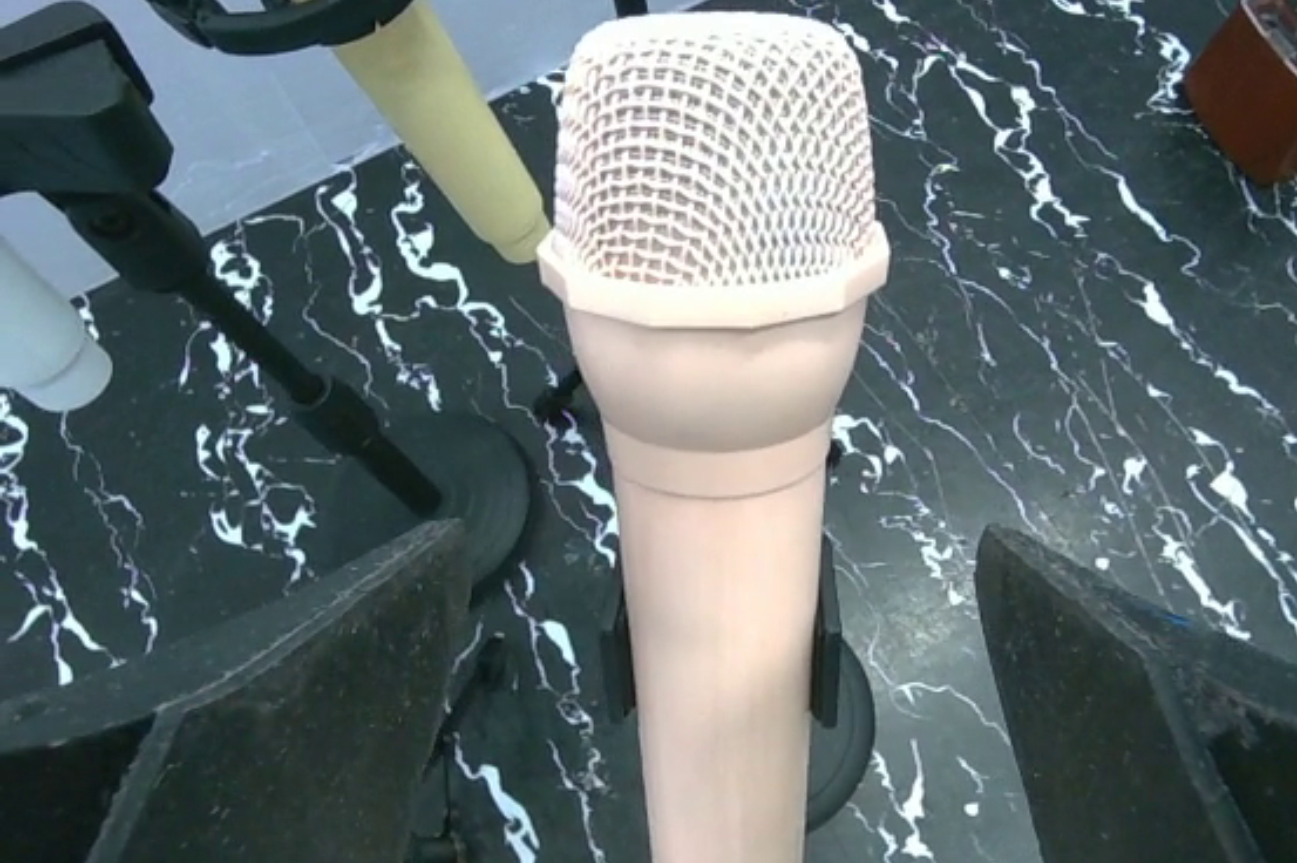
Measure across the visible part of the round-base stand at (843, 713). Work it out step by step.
Physical size ≈ 7.6 cm
Edges: (839, 811), (846, 642)
Apparent size = √((846 - 839)² + (811 - 642)²) = 169 px
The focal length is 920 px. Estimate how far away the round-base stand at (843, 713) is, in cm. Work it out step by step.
Depth = focal length · physical size / apparent size = 920 · 7.6 / 169 = 41.4 cm
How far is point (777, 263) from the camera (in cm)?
11.6
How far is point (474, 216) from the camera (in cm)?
35.8
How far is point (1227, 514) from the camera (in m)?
0.463
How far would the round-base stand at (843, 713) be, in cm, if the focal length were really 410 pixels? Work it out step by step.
Depth = focal length · physical size / apparent size = 410 · 7.6 / 169 = 18.4 cm
